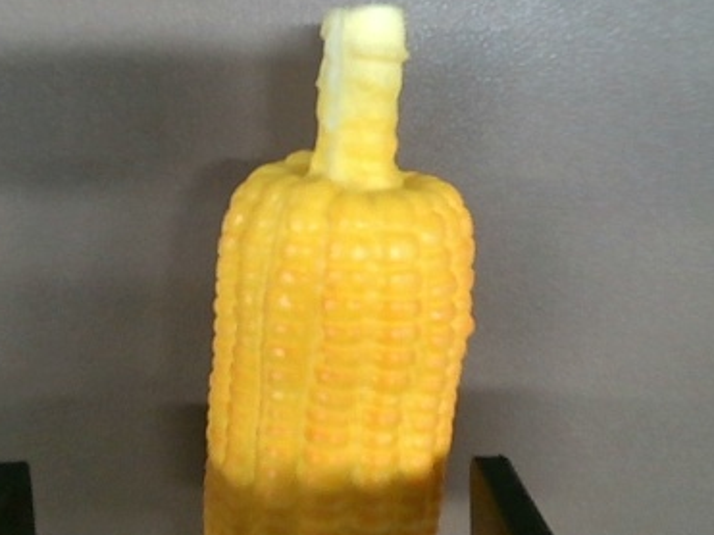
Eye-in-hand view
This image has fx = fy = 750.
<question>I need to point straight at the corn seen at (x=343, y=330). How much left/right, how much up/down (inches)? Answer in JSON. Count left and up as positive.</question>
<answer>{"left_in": -0.7, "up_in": 1.7}</answer>
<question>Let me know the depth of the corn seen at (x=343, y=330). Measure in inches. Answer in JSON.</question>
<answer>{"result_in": 4.8}</answer>
